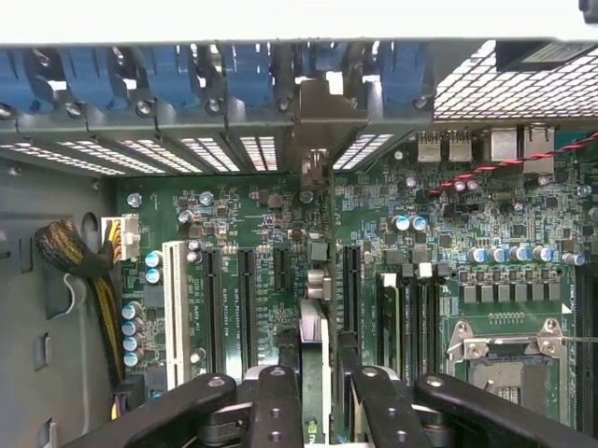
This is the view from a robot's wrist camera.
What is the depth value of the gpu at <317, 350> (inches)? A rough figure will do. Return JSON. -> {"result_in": 5}
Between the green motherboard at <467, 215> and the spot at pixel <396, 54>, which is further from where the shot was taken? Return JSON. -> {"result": "green motherboard at <467, 215>"}
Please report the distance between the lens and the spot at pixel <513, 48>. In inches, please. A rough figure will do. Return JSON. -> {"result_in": 3}
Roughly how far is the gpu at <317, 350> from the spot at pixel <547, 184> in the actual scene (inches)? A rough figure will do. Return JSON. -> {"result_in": 7}
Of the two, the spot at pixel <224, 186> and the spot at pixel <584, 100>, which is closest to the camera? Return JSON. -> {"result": "spot at pixel <584, 100>"}
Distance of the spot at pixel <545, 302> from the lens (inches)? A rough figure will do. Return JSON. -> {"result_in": 9}
